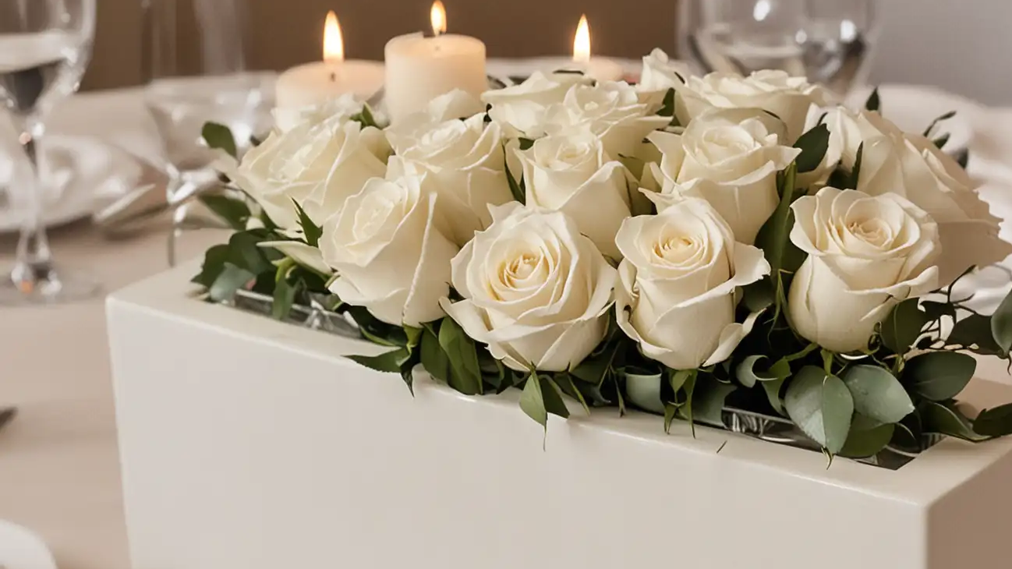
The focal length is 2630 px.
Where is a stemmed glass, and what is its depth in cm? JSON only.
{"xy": [194, 53], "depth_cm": 150.6}
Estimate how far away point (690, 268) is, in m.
0.964
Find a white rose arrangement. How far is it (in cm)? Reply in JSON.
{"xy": [639, 249], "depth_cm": 97.5}
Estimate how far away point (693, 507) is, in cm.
100.8
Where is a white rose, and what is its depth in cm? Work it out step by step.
Pixel: (920, 186)
Endpoints: (831, 109), (1001, 260)
Size in the image = sqrt((1001 - 831)**2 + (260 - 109)**2) = 227 px
Actual size ~ 8.9 cm
Depth = focal length * actual size / size in the image = 2630 * 8.9 / 227 = 103.1 cm
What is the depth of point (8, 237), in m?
1.560
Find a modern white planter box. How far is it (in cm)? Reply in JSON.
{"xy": [603, 565], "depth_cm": 103.9}
